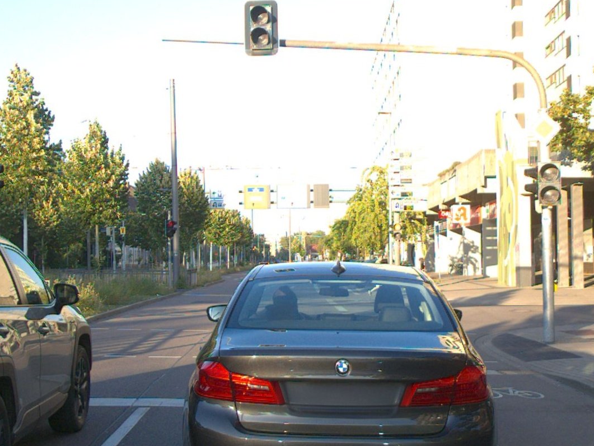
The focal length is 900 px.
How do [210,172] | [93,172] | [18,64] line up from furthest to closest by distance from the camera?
1. [210,172]
2. [93,172]
3. [18,64]

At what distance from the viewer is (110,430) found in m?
7.92

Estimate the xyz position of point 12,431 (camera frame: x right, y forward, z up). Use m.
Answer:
(-1.76, 5.54, -1.23)

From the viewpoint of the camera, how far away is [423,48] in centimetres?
1669

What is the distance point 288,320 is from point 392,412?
0.76 metres

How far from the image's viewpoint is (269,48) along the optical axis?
1670 cm

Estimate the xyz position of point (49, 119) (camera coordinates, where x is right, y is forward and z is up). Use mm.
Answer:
(-7270, 26598, 2912)

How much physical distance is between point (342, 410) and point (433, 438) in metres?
0.48

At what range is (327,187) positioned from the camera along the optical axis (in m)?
75.2

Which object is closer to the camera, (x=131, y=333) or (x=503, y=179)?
(x=131, y=333)

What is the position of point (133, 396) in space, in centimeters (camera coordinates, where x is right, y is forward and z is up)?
(-179, 983, -182)

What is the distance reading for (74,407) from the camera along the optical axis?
300 inches

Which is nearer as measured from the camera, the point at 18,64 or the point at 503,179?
the point at 18,64

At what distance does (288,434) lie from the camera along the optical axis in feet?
14.9

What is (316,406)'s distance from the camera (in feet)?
15.2

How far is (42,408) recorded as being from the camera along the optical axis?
6272mm

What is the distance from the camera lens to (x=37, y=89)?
26391mm

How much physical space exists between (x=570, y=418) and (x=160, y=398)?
4.28 m

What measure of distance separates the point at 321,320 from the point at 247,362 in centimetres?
60

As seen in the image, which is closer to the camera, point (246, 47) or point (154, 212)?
point (246, 47)

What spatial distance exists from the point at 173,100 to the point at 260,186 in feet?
100

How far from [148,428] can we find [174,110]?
38.0 m

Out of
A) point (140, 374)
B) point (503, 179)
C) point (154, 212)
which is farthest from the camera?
point (154, 212)
